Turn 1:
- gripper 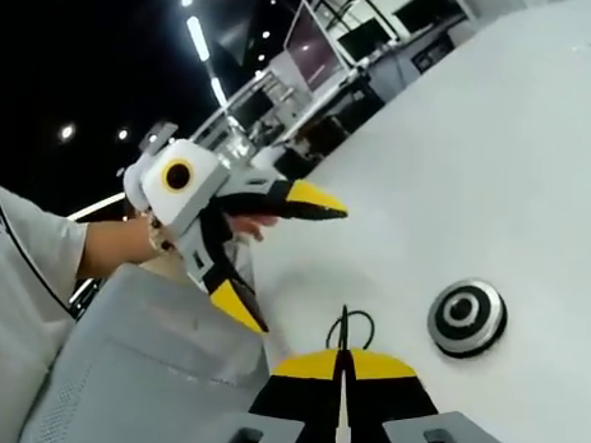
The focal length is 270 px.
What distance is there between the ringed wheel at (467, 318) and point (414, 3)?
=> Approximately 341.6 cm.
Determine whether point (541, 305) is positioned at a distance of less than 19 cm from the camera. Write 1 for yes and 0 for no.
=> 1
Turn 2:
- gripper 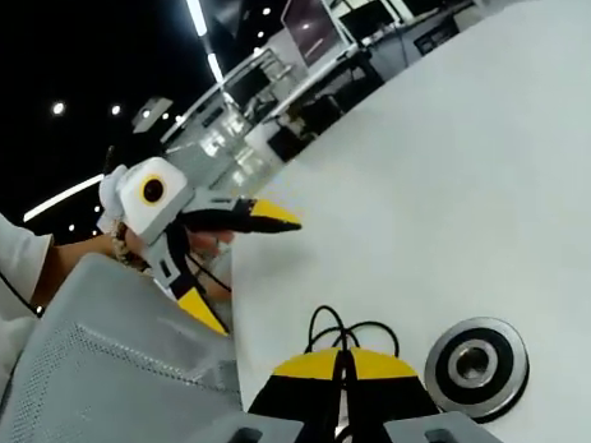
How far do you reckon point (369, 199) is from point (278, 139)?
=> Approximately 370.0 cm.
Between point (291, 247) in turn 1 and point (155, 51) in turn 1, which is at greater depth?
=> Point (155, 51) in turn 1.
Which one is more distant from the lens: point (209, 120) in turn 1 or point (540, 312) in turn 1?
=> Point (209, 120) in turn 1.
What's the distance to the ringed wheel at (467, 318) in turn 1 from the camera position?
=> Approximately 10.6 cm.
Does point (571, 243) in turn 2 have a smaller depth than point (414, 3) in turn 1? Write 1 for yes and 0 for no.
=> 1
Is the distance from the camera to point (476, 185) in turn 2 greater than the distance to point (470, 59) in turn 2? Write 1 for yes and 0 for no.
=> 0
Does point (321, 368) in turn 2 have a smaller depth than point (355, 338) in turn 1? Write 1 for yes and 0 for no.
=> 1
